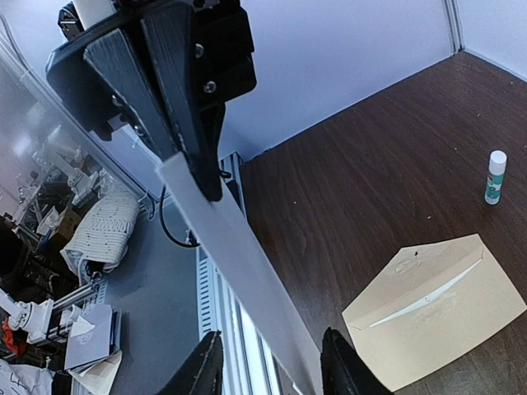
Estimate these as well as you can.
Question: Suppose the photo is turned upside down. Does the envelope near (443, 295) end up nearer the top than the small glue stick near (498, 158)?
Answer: yes

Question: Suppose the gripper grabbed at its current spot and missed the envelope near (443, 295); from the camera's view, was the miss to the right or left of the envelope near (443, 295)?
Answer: left

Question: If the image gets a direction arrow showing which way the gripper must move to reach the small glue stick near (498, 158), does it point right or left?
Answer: right

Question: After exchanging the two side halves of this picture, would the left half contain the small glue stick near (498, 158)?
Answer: yes

